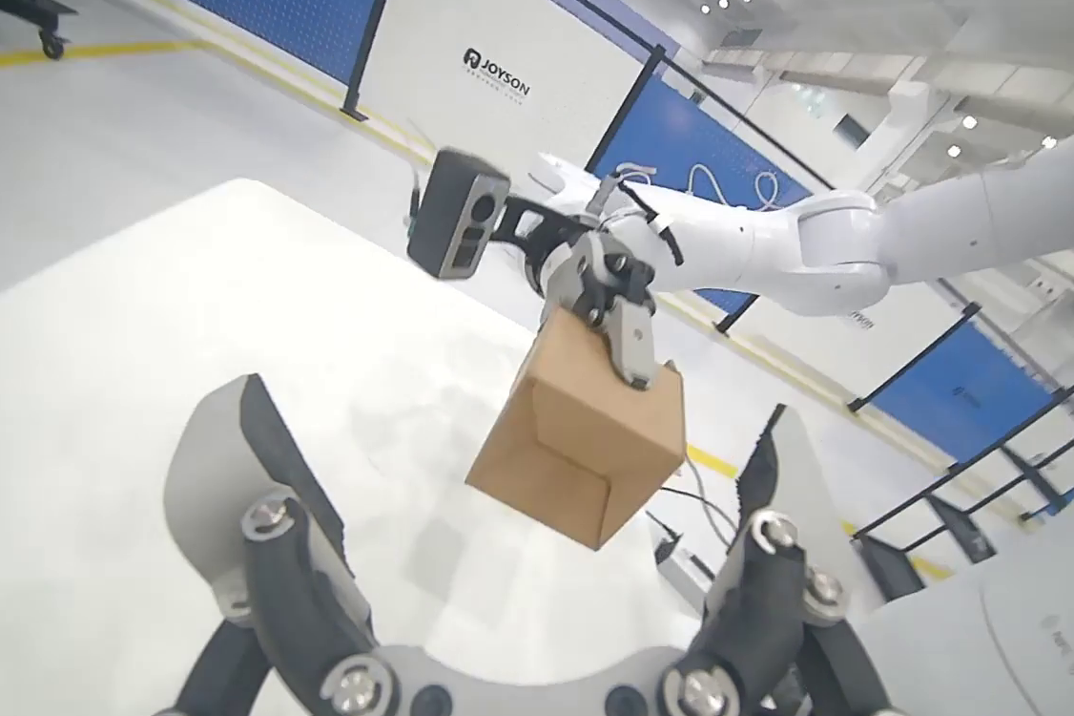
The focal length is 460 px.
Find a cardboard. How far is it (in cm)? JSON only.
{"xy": [577, 451], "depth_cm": 21.0}
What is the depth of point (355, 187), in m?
2.122
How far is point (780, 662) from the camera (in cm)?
6.4
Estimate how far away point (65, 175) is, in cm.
122.4
